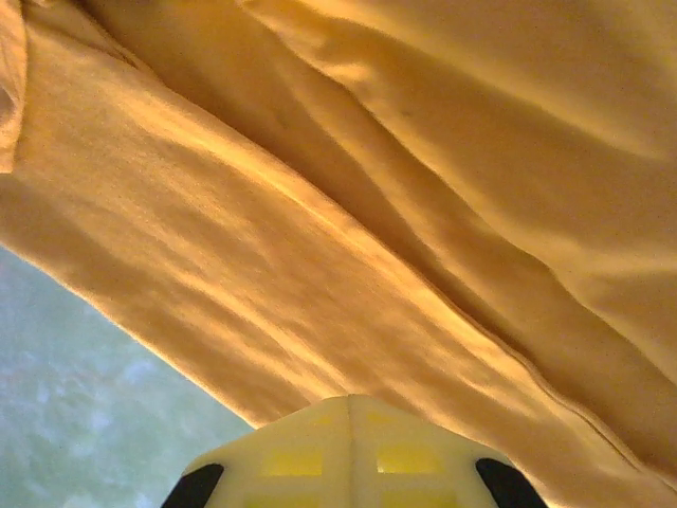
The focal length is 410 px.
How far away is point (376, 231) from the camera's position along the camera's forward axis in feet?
0.501

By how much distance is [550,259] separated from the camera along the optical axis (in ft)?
0.461

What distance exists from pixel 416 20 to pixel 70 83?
0.450 ft

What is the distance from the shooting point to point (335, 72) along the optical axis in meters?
0.139

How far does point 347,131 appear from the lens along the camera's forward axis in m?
0.144

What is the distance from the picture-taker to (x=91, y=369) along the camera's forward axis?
0.696 ft

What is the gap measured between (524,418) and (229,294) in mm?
130

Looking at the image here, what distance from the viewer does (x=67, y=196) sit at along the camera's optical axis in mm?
181

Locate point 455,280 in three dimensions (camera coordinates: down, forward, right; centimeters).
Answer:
(1.0, 15.0, 4.2)

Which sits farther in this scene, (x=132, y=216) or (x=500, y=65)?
(x=132, y=216)

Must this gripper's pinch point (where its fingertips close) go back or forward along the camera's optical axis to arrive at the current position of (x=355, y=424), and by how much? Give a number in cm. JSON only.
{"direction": "back", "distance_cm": 1.8}

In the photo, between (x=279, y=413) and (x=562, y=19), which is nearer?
(x=562, y=19)

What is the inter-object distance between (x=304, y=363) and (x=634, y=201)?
0.136 meters

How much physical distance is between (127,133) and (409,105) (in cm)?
11.3

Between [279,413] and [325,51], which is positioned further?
[279,413]

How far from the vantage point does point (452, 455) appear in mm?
65

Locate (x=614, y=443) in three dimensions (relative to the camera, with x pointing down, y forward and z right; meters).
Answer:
(0.072, 0.155, 0.103)

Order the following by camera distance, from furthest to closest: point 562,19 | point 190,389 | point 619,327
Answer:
point 190,389, point 619,327, point 562,19

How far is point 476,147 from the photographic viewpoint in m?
0.136

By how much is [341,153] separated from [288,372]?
0.097 meters

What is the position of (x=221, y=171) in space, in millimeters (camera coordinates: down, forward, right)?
(-32, 160, -47)

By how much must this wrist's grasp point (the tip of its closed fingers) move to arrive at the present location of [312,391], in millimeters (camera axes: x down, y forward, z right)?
(24, 89, -15)

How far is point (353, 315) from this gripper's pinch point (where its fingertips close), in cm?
7.4

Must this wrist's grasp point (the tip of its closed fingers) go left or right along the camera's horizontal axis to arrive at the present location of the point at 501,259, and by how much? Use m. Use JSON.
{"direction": "right", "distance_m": 0.054}

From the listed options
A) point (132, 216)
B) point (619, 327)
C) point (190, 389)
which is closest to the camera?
point (619, 327)

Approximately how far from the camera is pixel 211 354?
0.189 metres

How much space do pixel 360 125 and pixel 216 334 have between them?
0.364 ft
